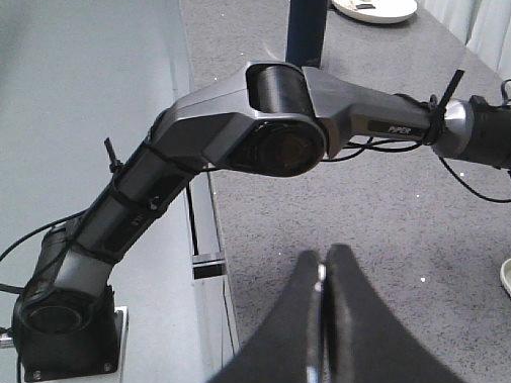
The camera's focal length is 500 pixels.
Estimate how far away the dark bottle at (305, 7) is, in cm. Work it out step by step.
Physical span ≈ 6.7 cm
Edges: (289, 6), (327, 9)
Apparent span = √((327 - 289)² + (9 - 6)²) = 38 px
Distance = focal length × physical span / apparent span = 500 × 6.7 / 38 = 88.2 cm
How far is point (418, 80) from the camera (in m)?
1.01
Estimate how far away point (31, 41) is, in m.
2.63
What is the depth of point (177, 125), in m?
0.38
